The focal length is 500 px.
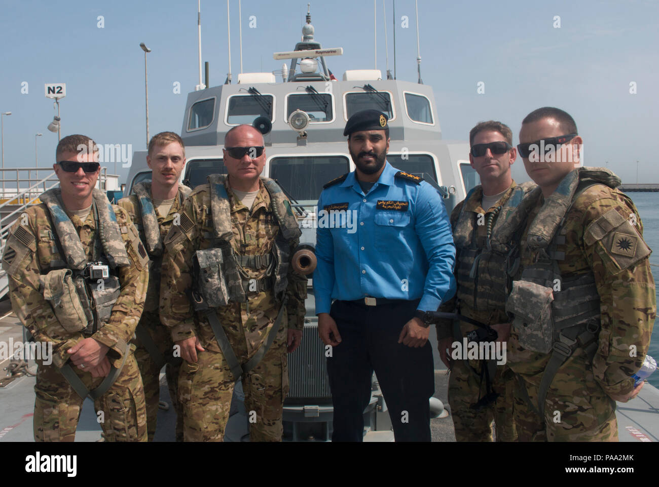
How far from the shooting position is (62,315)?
2240 mm

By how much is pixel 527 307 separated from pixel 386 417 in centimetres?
161

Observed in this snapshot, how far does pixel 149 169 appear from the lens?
4.30 metres

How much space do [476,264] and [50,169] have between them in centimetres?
955

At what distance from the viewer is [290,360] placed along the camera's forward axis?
2875 millimetres

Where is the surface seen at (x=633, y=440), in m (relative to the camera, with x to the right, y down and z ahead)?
(2.00, 1.29, 3.25)

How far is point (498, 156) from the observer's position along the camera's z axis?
257 centimetres

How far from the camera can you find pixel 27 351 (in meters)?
2.33

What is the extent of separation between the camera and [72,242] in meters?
2.29

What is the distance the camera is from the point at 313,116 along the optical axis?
5.56 m

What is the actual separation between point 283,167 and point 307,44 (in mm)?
4043

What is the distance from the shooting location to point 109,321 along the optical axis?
2.35 m

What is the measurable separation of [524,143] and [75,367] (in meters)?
2.24

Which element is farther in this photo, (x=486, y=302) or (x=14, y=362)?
(x=14, y=362)

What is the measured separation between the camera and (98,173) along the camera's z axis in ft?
7.88

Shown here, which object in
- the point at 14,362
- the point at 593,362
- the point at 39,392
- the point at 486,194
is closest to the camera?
the point at 593,362

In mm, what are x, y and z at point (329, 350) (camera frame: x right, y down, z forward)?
(1, 539, 2506)

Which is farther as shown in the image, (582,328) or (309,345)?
(309,345)

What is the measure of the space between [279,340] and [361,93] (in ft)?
12.3

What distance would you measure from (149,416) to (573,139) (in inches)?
105

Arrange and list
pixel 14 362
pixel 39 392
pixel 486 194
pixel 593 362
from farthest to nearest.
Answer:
pixel 14 362
pixel 486 194
pixel 39 392
pixel 593 362

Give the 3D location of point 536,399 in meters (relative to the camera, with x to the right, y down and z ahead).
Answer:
(0.87, 0.66, 2.09)

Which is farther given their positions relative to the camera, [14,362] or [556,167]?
[14,362]
